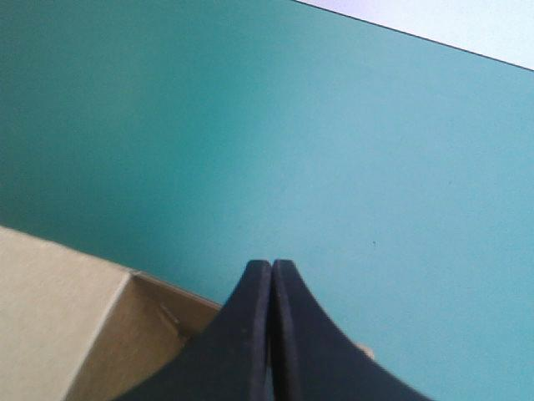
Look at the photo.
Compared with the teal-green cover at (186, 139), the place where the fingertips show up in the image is lower.
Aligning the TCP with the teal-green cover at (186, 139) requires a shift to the left.
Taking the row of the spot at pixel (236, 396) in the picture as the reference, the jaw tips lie above it.
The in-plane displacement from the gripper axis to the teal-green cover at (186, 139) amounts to 7.8 cm to the left and 2.9 cm down.
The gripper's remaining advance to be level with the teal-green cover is 27.6 cm.
